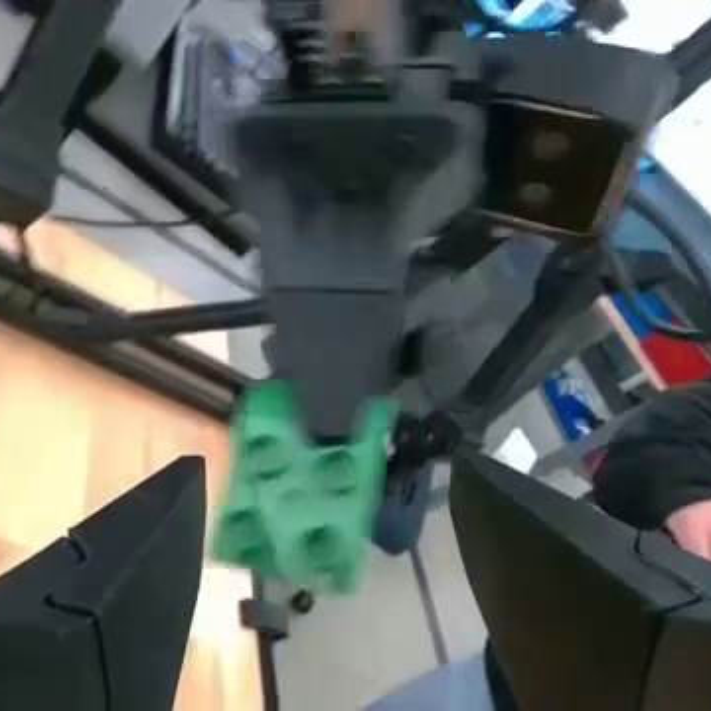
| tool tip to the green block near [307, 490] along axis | 2.1 centimetres |
